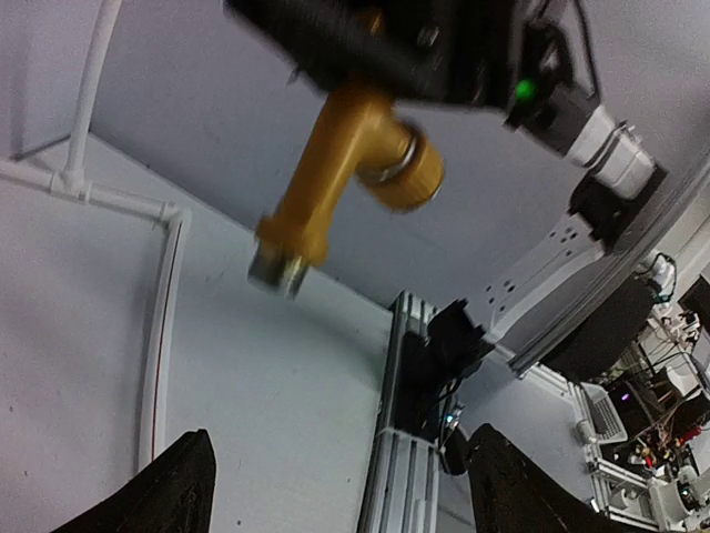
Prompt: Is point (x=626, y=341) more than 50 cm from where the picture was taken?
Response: Yes

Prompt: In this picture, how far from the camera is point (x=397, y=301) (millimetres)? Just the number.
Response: 710

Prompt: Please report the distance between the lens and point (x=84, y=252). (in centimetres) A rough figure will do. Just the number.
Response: 44

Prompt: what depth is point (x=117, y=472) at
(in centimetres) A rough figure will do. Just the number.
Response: 27

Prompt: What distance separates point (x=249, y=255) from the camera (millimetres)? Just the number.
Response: 614

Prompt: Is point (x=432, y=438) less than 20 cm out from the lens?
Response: No

